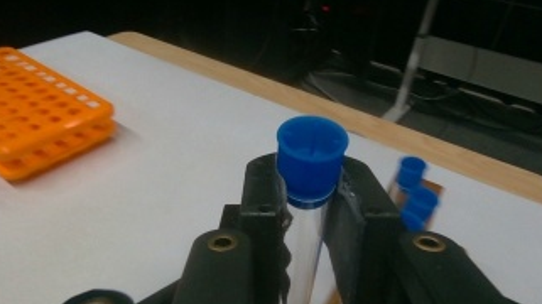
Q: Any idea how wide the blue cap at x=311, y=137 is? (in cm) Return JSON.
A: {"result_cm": 1.4}
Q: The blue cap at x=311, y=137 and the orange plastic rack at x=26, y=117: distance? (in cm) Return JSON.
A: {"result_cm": 39.0}
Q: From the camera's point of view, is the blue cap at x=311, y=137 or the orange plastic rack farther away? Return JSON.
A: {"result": "orange plastic rack"}
